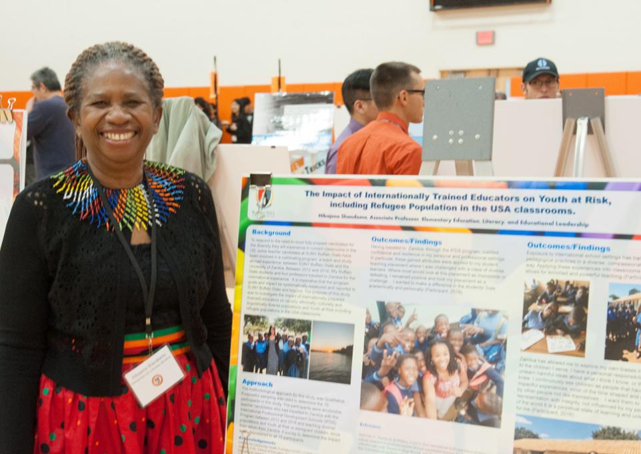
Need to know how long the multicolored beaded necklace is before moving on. 0.26 m
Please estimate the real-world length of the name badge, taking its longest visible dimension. 0.11 m
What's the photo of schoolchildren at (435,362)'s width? 0.26 m
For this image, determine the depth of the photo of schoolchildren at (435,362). 1.84 m
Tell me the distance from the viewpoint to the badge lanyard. 2.07 m
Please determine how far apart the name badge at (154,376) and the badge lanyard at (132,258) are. 0.25 m
